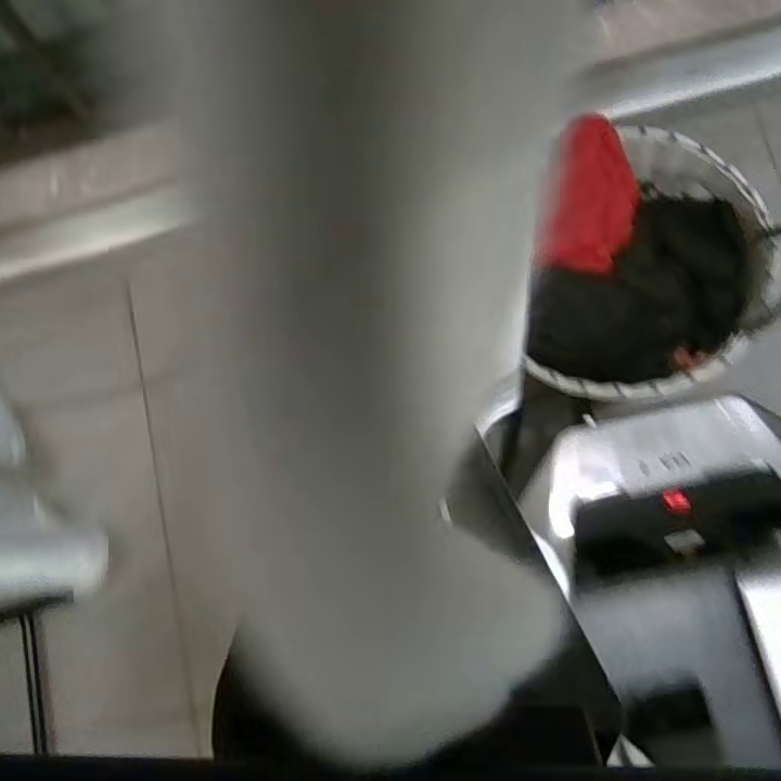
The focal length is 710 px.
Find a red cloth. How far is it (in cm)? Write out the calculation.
Pixel: (589, 194)
Endpoints: (580, 272), (610, 123)
Size in pixels = √((610 - 580)² + (272 - 123)²) = 152 px
True size ≈ 18.6 cm
Distance from the camera = focal length × true size / size in pixels = 710 × 18.6 / 152 = 86.9 cm
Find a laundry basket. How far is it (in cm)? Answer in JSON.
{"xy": [718, 163], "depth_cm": 87.0}
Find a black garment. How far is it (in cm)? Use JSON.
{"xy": [642, 292], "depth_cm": 88.5}
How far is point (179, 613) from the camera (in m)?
1.203
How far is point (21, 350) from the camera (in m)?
1.373
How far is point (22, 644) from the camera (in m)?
1.229
